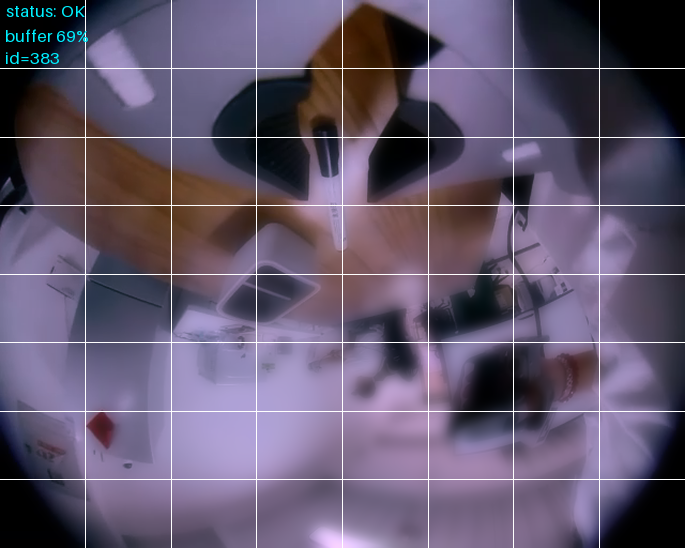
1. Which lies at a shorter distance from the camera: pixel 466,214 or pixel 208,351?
pixel 466,214
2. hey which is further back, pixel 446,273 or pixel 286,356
pixel 286,356
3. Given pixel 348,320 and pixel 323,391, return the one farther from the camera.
pixel 323,391
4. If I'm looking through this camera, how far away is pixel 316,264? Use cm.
roughly 21.5 cm
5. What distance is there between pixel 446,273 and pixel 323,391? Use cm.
roughly 261.7 cm
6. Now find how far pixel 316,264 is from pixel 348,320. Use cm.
roughly 47.3 cm
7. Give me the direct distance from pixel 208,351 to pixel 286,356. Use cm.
roughly 131.7 cm
